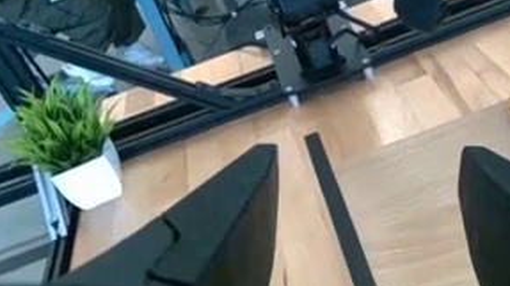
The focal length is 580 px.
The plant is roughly 99 mm across.
